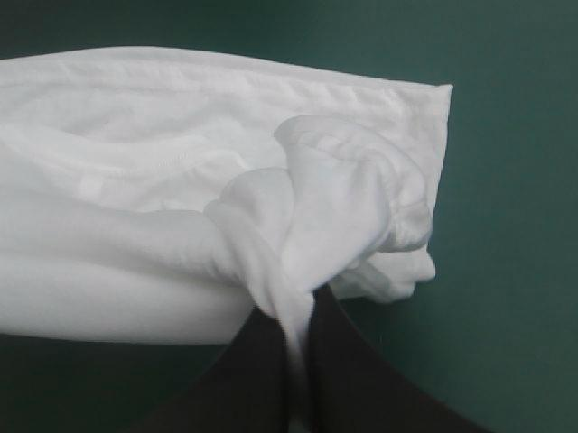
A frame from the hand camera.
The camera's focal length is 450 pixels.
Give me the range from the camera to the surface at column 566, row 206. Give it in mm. About 258 millimeters
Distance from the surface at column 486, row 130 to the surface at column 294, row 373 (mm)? About 227 millimeters
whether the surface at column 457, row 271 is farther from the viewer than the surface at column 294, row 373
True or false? True
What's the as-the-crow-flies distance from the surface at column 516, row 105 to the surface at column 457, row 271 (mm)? About 109 millimeters
